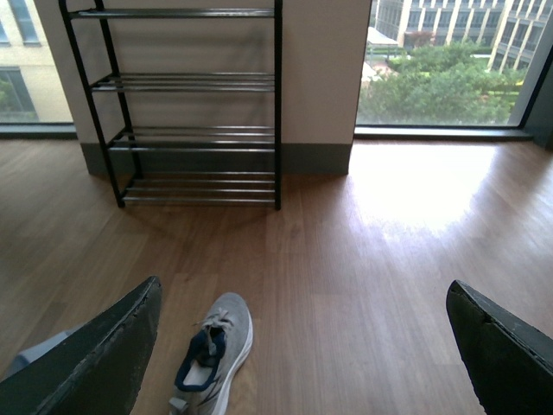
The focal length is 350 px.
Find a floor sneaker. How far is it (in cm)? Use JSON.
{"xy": [219, 349], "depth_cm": 57.2}
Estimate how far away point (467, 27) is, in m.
1.402
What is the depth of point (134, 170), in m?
1.232
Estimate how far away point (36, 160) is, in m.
1.341
